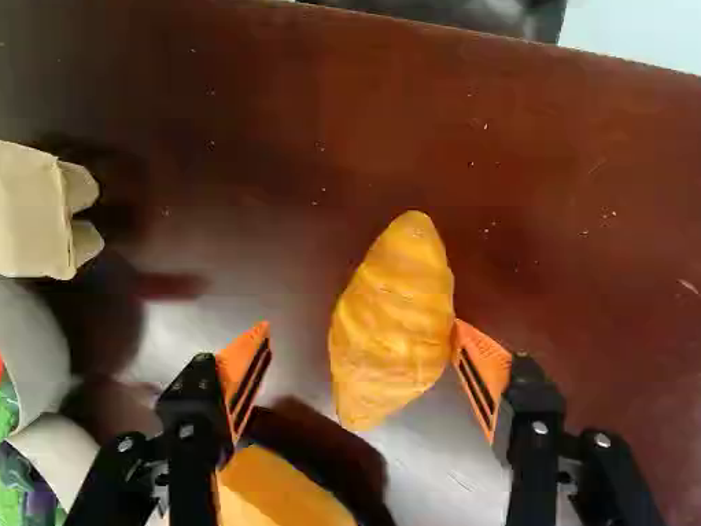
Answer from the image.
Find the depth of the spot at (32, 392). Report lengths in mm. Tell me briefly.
Approximately 301 mm.
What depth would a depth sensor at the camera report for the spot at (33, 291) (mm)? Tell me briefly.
333 mm, roughly.
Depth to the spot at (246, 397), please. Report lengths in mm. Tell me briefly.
Roughly 156 mm.
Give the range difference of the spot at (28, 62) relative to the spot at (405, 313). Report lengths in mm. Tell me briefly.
Roughly 100 mm farther from the camera.
